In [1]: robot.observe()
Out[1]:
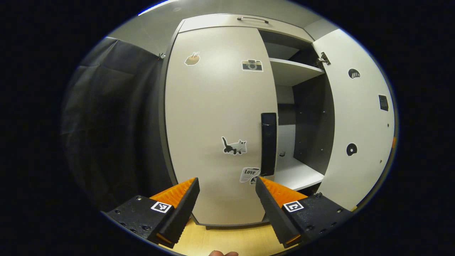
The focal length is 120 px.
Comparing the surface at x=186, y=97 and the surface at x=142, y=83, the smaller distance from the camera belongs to the surface at x=186, y=97.
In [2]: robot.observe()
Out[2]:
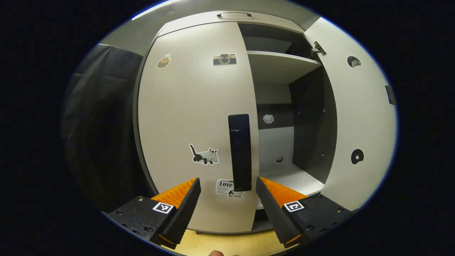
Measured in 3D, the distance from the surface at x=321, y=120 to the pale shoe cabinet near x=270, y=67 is 0.264 m.
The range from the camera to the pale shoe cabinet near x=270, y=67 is 0.298 m.
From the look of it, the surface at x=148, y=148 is 0.205 m from the camera.
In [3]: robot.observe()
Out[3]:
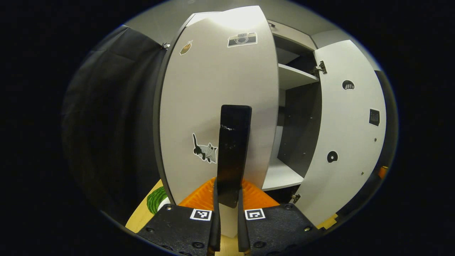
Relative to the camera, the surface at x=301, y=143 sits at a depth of 0.399 m.
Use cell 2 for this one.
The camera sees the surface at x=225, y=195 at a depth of 0.211 m.
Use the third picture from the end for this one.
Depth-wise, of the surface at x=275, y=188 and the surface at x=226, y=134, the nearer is the surface at x=275, y=188.
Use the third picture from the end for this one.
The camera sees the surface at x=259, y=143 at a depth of 0.239 m.
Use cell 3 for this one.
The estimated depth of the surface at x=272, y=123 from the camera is 0.127 m.
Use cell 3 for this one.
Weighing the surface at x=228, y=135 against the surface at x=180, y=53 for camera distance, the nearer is the surface at x=228, y=135.
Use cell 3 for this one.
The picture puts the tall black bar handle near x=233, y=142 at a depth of 0.104 m.
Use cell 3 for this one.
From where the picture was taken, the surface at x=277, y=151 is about 0.559 m away.
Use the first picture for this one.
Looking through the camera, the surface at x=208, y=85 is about 0.226 m away.
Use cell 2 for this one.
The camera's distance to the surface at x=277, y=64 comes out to 0.265 m.
